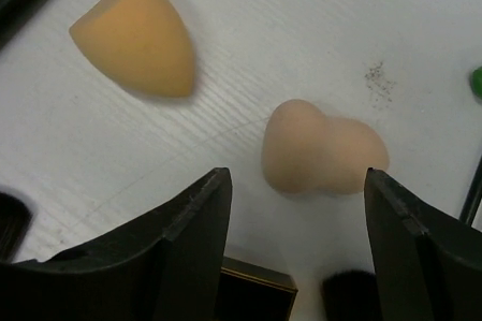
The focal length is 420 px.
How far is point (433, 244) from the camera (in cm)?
7.9
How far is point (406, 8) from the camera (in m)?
0.21
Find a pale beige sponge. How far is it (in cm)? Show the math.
Pixel: (133, 37)
Edge pixels: (111, 77), (180, 16)
Apparent size = √((180 - 111)² + (77 - 16)²) = 92 px
Actual size ≈ 3.7 cm
Depth = focal length × actual size / apparent size = 420 × 3.7 / 92 = 16.9 cm
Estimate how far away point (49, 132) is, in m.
0.18
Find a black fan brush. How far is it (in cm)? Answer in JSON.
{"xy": [350, 292], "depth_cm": 19.0}
